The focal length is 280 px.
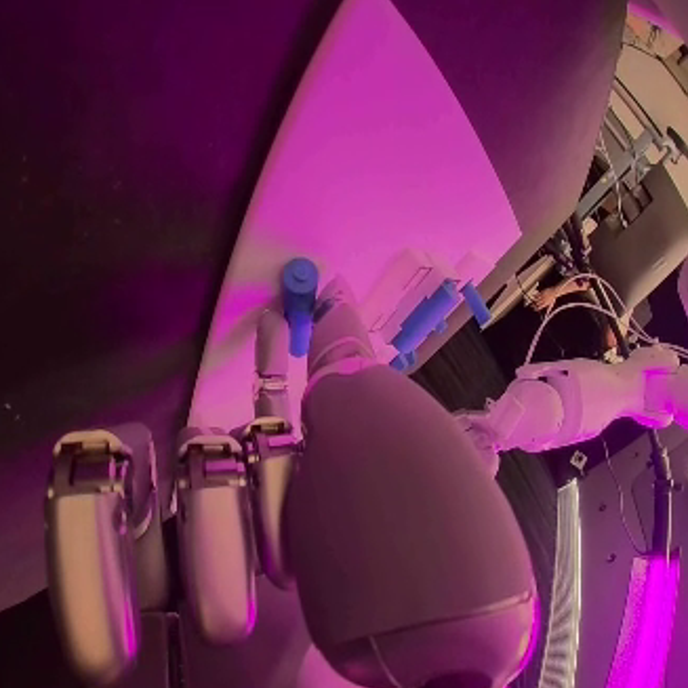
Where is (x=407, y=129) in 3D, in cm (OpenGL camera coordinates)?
(2.4, 6.4, -9.5)

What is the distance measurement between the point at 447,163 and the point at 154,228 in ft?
0.409

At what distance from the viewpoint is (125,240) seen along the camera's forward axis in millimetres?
62

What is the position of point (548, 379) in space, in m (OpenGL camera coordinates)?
(0.320, -0.033, -0.379)

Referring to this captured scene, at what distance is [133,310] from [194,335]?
0.032 m

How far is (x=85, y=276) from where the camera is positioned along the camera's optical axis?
0.058 meters

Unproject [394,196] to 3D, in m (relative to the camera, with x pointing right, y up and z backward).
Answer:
(0.023, 0.053, -0.122)

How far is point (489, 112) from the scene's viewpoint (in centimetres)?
11.5

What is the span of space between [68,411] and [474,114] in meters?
0.203

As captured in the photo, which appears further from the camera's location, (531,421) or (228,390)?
(531,421)

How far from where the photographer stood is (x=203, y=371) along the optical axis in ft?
0.407

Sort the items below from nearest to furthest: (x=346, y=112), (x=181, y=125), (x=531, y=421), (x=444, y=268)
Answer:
(x=181, y=125), (x=346, y=112), (x=444, y=268), (x=531, y=421)

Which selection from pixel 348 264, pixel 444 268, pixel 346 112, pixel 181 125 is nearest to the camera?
pixel 181 125

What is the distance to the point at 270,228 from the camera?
0.300 feet

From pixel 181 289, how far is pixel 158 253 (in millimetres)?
17

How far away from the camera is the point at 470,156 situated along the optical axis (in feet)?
0.433

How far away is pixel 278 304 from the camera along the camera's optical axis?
0.416 feet

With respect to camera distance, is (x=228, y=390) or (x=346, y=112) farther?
(x=228, y=390)

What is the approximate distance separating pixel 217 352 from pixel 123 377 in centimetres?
4.3

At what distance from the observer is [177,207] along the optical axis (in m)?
0.068

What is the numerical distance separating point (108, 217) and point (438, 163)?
12.9 centimetres

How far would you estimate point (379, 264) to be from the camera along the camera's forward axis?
0.160 meters

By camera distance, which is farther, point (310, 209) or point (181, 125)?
point (310, 209)
